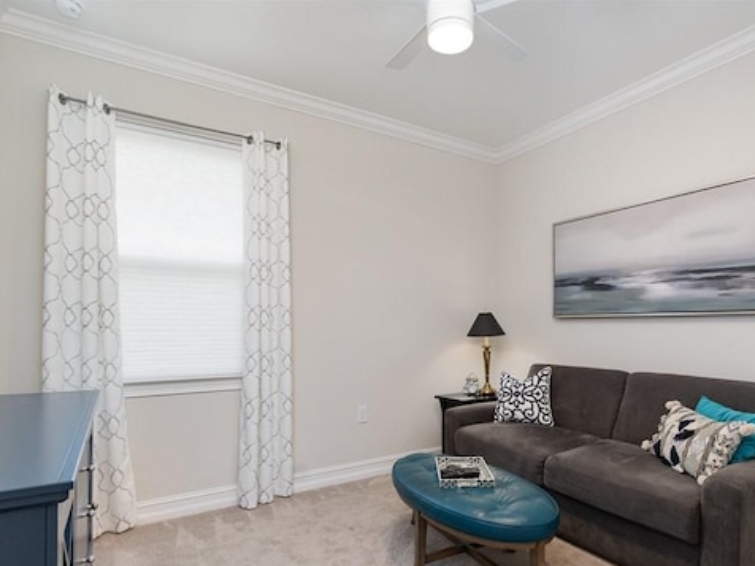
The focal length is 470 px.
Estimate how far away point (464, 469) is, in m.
2.131
